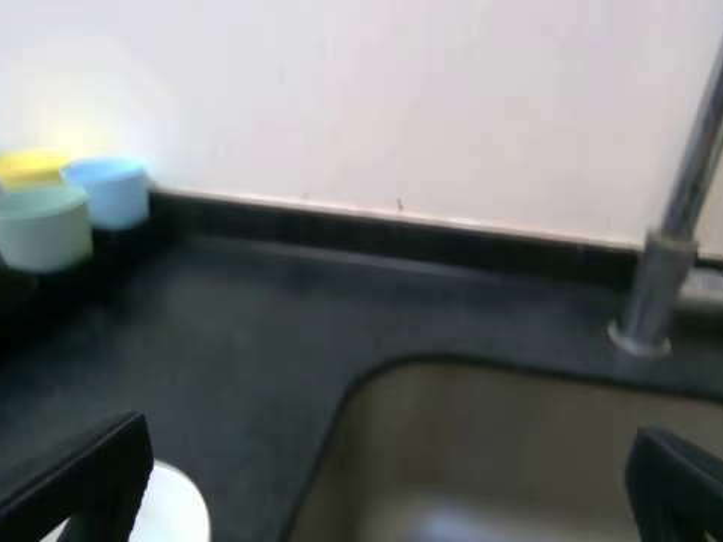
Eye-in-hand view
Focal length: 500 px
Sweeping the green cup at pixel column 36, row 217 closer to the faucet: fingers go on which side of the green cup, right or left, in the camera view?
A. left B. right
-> A.
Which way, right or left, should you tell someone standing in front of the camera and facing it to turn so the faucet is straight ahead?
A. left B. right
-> A.
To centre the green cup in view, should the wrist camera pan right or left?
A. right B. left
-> B.
